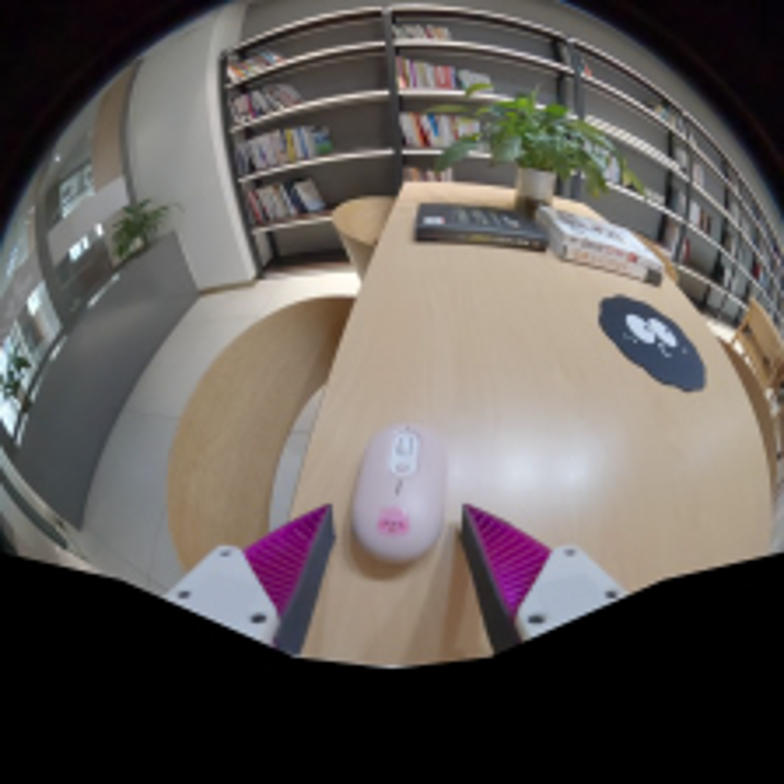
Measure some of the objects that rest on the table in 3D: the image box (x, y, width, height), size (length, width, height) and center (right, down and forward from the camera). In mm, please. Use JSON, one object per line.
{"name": "pink computer mouse", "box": [354, 424, 94, 140], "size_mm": [99, 57, 35], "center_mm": [7, 66, 198]}

